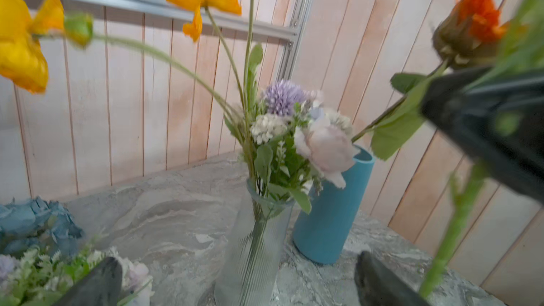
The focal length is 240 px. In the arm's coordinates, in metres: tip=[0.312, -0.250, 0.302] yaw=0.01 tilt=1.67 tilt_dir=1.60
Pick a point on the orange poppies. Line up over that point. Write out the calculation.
Orange poppies: pixel (7, 29)
Going straight down, the gripper lands: below the image
Offset right in the image ≈ -0.161 m
Offset up in the image ≈ 0.102 m
Image right, in the arm's axes = (cos(yaw), sin(yaw)) = (cos(0.01), sin(0.01)) = (1.000, 0.010)
Image up, in the arm's axes = (-sin(yaw), cos(yaw)) = (-0.010, 1.000)
Move = offset right * image right + offset up * image up = -0.161 * (1.000, 0.010) + 0.102 * (-0.010, 1.000) = (-0.162, 0.100) m
New position = tip + move = (0.312, -0.250) + (-0.162, 0.100) = (0.150, -0.150) m
Length of the move = sqrt((-0.162)^2 + 0.100^2) = 0.190 m
Lined up to begin with (within 0.02 m)? 0.190 >= 0.02, so no
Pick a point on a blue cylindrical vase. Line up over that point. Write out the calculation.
Blue cylindrical vase: pixel (333, 216)
Going straight down, the gripper lands: below the image
Offset right in the image ≈ 0.206 m
Offset up in the image ≈ 0.277 m
Image right, in the arm's axes = (cos(yaw), sin(yaw)) = (cos(0.01), sin(0.01)) = (1.000, 0.010)
Image up, in the arm's axes = (-sin(yaw), cos(yaw)) = (-0.010, 1.000)
Move = offset right * image right + offset up * image up = 0.206 * (1.000, 0.010) + 0.277 * (-0.010, 1.000) = (0.203, 0.279) m
New position = tip + move = (0.312, -0.250) + (0.203, 0.279) = (0.515, 0.029) m
Length of the move = sqrt(0.203^2 + 0.279^2) = 0.345 m
Lined up to begin with (within 0.02 m)? 0.345 >= 0.02, so no
